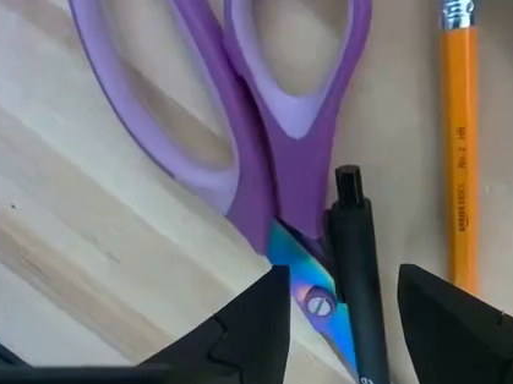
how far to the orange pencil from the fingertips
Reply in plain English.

Roughly 4.5cm.

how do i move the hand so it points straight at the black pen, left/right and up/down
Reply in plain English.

0.1cm right and 0.7cm down in the tool frame.

